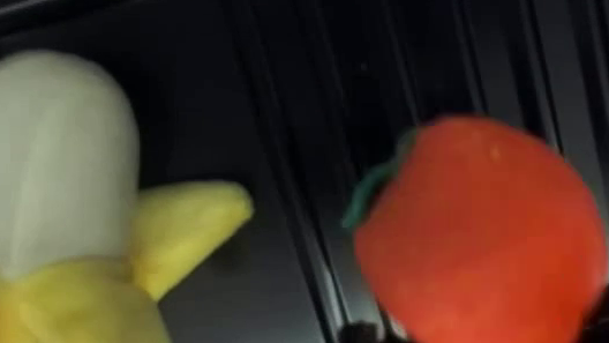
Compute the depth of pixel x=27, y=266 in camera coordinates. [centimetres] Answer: Its depth is about 19 centimetres.
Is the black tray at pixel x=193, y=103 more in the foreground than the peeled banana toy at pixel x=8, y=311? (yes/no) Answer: No
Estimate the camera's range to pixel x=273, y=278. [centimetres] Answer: The depth is 24 centimetres.
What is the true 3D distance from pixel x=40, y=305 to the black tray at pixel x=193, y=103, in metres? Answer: Looks like 0.07 metres.
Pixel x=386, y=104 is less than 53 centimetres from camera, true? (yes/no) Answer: Yes
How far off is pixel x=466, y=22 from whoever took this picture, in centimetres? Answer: 22 centimetres or so.
